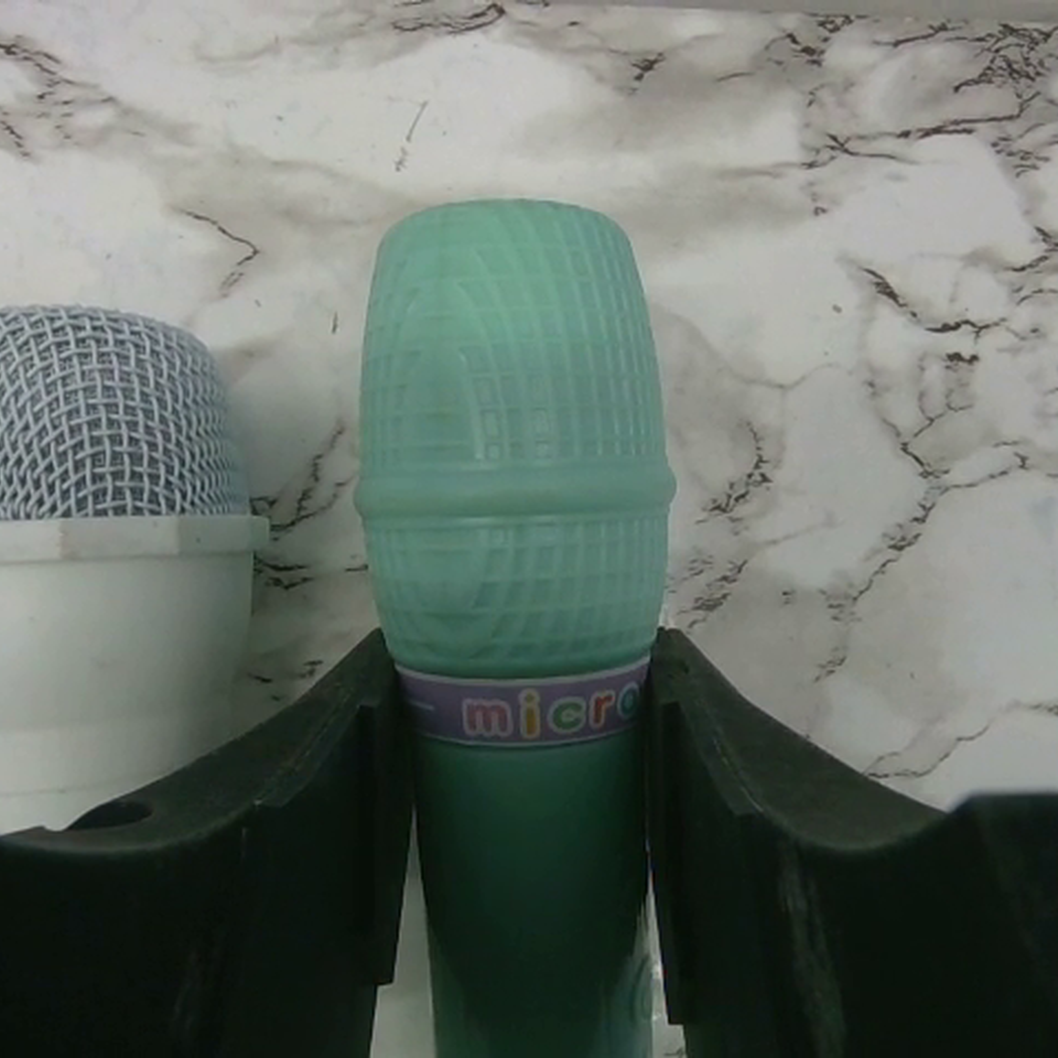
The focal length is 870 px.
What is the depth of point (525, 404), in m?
0.105
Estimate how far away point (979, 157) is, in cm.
17.8
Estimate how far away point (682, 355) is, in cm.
16.5
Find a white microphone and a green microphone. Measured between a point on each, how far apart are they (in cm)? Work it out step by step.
White microphone: at (67, 552), depth ≈ 10.3 cm
Green microphone: at (514, 574), depth ≈ 10.7 cm
Difference in the image plane ≈ 5.4 cm
Depth difference = 10.7 - 10.3 = 0.4 cm
Distance = √(difference in the image plane² + depth difference²) = √(5.4² + 0.4²) = 5.4 cm
